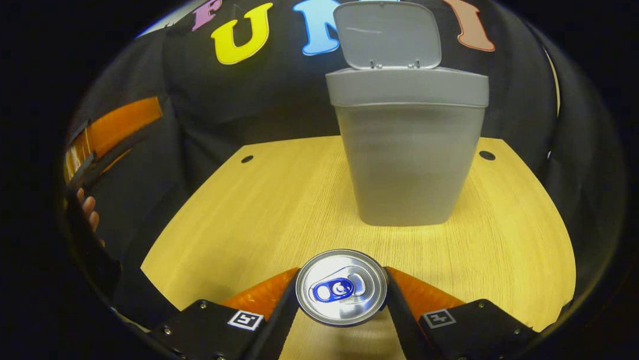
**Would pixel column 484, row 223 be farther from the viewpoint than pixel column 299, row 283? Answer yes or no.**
yes

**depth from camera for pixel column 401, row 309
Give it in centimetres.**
7.5 cm

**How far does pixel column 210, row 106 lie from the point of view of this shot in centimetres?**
70.0 cm

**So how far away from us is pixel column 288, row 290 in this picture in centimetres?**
10.4 cm

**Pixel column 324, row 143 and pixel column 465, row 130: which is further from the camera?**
pixel column 324, row 143

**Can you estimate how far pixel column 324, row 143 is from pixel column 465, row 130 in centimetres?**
49.0 cm

